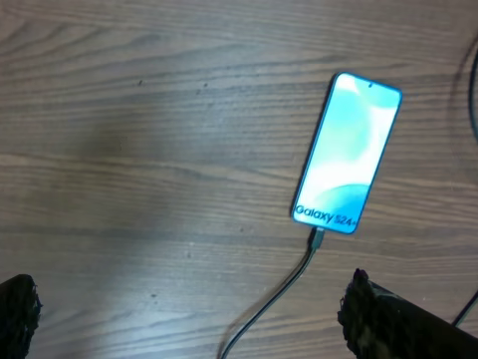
Which way must you shift to be aligned with the phone at (x=361, y=101): left or right? Tell me briefly. Answer: Right!
how much further forward from the gripper tips to the phone at (x=361, y=101)
Use centimetres. Tell me briefly. Answer: Around 25.5 centimeters forward.
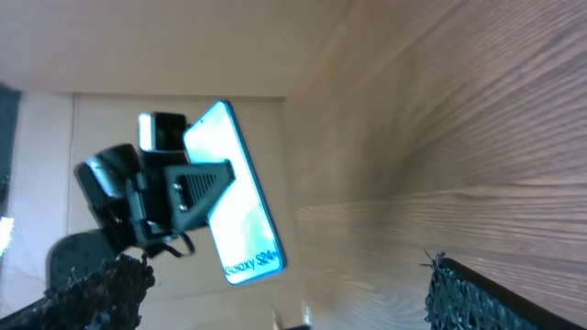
Which way must you shift to be aligned with the phone at (x=239, y=219): left or right? Tell me briefly. Answer: Left!
how much further forward from the gripper tips to the phone at (x=239, y=219)
Use centimetres. Tell me briefly. Answer: Around 14.0 centimeters forward.
